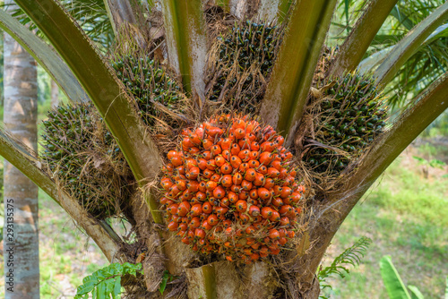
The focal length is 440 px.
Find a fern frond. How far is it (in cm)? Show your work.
Pixel: (344, 261)
Edges: (320, 283), (371, 239)
Apparent size = sqrt((371 - 320)^2 + (283 - 239)^2) = 67 px
Physical size ≈ 19.0 cm
Distance from the camera = focal length * physical size / apparent size = 440 * 19.0 / 67 = 124.8 cm
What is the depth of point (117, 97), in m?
0.906
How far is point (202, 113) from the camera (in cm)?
102.3
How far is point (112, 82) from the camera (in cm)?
90.0
